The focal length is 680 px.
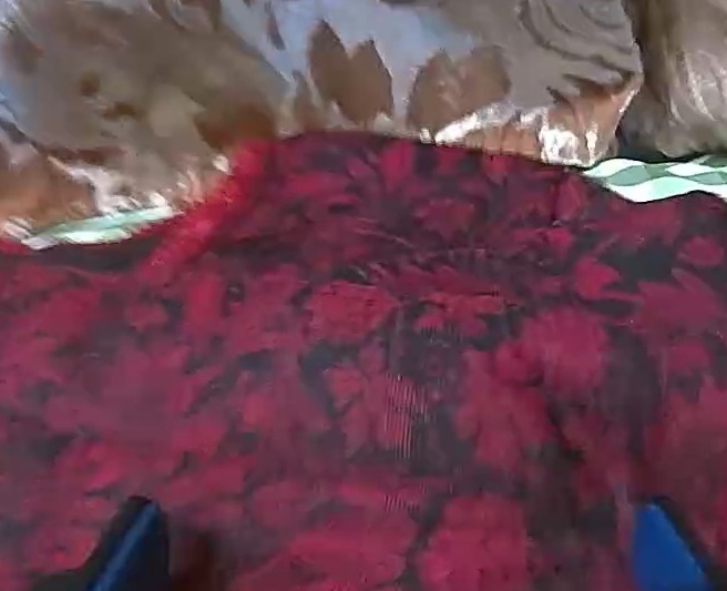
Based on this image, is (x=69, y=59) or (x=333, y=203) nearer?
(x=333, y=203)

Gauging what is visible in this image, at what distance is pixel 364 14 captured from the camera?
266 mm

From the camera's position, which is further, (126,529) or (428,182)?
(428,182)

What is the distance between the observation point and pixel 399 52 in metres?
0.276

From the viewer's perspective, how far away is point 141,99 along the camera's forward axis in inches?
11.51

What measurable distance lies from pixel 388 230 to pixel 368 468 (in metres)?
0.081

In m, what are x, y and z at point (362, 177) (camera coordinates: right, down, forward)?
(0.000, -0.035, 0.204)

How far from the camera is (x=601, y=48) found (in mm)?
235

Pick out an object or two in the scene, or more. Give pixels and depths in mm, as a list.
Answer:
- red cloth (226, 432): 142 mm

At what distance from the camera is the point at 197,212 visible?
0.728 feet

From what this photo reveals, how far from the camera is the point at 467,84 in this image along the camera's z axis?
0.911 feet

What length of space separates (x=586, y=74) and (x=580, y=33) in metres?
0.020

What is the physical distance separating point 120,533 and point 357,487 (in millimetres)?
46

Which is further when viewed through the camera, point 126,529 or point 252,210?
point 252,210

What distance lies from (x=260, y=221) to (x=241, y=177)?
0.025 meters

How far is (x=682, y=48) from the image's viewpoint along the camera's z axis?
0.220 metres

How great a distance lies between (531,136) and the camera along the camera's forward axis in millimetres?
272

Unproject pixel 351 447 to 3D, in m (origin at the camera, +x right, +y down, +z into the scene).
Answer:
(-0.002, 0.029, 0.130)
